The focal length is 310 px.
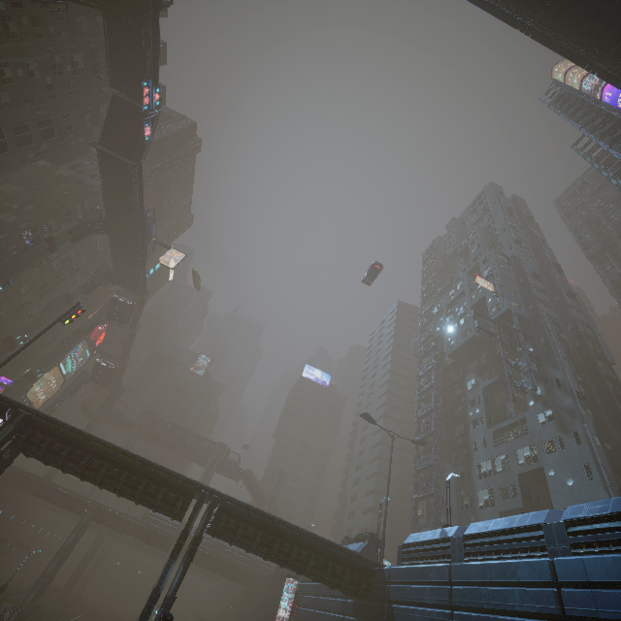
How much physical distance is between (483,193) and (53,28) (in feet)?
253

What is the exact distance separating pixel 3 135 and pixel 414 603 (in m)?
54.6

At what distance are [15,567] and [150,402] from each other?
3683cm

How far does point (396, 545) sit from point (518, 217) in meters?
65.9

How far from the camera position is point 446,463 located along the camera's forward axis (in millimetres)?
39781

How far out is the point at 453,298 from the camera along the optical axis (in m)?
54.6

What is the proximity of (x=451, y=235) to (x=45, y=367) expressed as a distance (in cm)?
8286

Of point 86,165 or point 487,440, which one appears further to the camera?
point 86,165

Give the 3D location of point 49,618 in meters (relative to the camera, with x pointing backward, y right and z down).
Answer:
(-42.41, -35.71, 42.07)

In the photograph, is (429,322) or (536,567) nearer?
(536,567)

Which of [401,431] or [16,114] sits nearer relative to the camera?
[16,114]

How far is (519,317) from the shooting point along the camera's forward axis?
39.4 meters

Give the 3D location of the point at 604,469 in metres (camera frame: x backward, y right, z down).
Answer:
(-25.53, 24.14, 13.04)

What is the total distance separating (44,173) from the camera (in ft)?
156

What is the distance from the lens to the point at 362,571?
21766mm

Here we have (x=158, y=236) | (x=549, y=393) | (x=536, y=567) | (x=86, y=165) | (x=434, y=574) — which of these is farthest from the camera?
(x=158, y=236)

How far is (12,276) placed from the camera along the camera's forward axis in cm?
3534

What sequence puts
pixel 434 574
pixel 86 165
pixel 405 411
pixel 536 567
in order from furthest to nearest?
pixel 405 411 → pixel 86 165 → pixel 434 574 → pixel 536 567

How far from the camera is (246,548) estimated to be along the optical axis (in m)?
21.3

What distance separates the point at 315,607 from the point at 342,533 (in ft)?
120

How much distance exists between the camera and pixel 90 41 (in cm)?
3866

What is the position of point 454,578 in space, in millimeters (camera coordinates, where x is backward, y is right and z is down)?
(-15906, 7381, 13744)

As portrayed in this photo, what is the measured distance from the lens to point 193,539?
2000 centimetres
